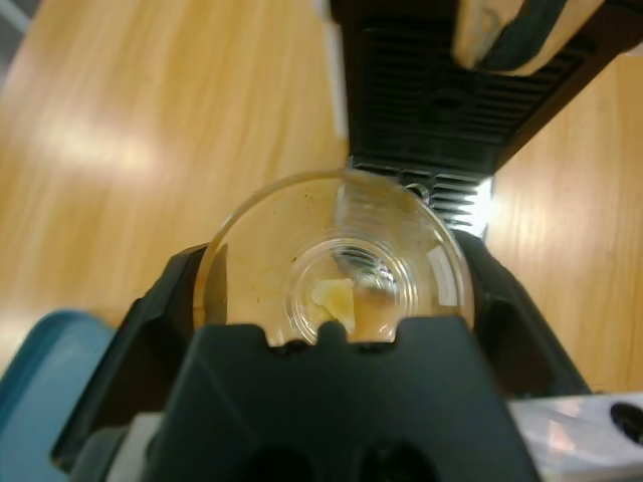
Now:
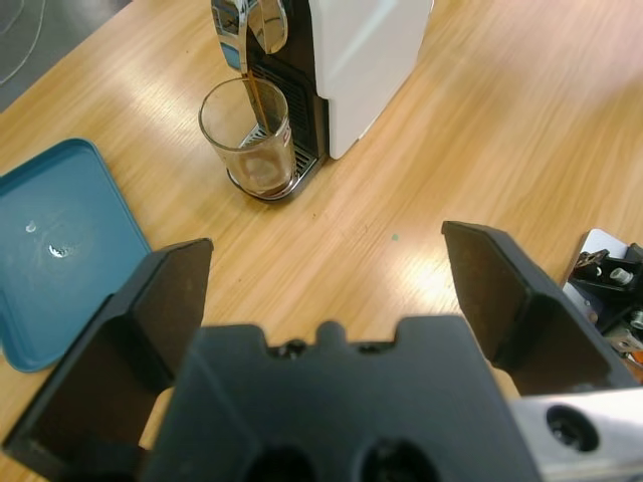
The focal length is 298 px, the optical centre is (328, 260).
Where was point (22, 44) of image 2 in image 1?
out of view
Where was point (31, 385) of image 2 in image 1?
out of view
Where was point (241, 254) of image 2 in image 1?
hidden
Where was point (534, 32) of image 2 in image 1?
out of view
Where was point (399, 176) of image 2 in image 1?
[611, 143]
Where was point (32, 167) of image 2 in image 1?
[10, 389]
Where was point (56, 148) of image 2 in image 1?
[28, 344]
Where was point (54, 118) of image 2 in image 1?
out of view
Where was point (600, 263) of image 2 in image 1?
out of view
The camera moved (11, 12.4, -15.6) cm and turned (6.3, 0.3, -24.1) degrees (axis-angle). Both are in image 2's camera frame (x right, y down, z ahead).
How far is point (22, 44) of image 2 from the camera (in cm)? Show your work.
In image 1: out of view, so can't triangulate
Depth ≈ 143.8 cm
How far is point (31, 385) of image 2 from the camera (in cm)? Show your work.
In image 1: out of view, so can't triangulate
Depth ≈ 28.5 cm
